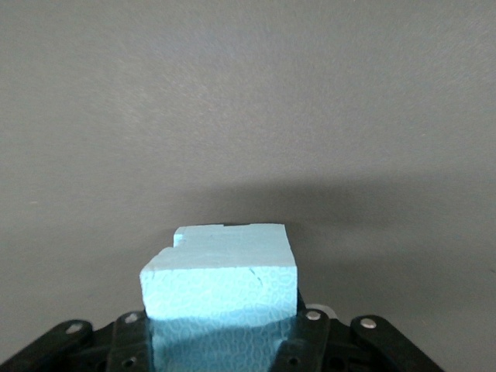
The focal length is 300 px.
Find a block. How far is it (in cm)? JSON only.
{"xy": [221, 297], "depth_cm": 11.6}
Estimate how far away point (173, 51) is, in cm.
17.4
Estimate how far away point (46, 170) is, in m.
0.183
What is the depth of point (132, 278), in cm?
18.9
